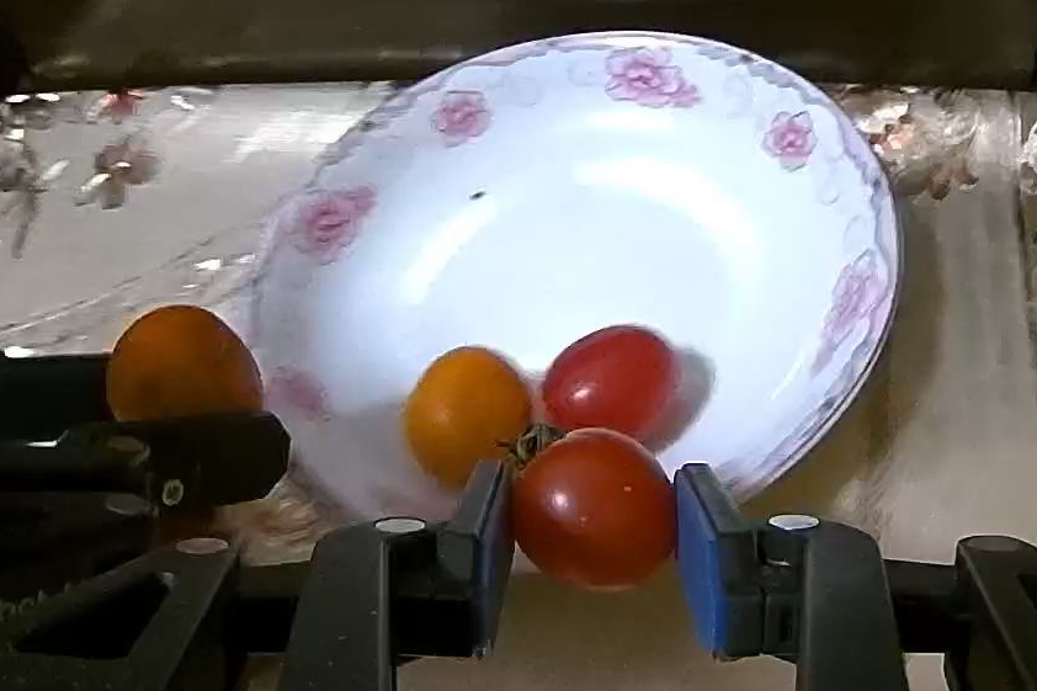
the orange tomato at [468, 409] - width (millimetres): 33
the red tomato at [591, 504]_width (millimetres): 24
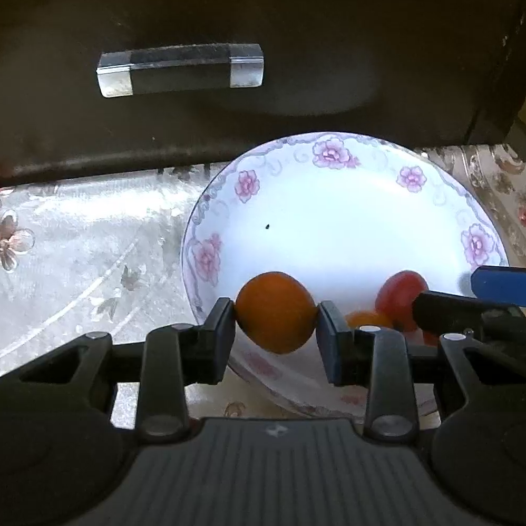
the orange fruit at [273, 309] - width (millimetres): 31
